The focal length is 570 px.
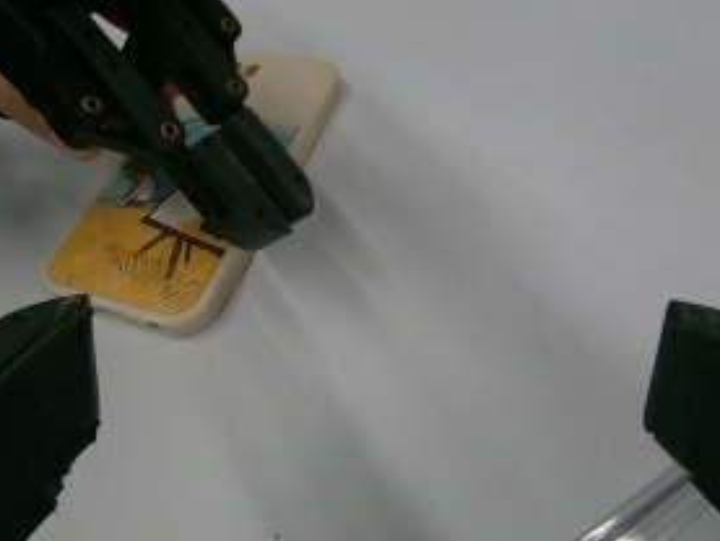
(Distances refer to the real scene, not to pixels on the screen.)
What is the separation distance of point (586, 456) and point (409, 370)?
59 millimetres

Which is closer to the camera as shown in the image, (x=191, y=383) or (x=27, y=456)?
(x=27, y=456)

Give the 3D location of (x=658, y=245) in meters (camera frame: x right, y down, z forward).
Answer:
(0.111, -0.009, 0.220)

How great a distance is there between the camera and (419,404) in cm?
18.9

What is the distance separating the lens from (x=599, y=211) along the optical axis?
0.762 feet

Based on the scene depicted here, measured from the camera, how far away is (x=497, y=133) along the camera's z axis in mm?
264

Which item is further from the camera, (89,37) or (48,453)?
(89,37)

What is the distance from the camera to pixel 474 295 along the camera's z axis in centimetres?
21.3

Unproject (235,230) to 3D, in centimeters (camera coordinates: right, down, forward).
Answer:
(-4.1, -1.3, 18.5)

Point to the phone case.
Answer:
(178, 206)

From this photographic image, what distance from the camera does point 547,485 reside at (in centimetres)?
17.1

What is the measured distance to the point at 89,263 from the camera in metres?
0.221

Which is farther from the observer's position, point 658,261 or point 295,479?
point 658,261

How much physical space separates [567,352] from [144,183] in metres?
0.186

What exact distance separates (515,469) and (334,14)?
11.01 inches

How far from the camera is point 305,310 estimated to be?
21.5 cm

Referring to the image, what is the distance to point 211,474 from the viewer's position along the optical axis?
0.589ft

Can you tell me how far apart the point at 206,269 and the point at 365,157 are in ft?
0.307
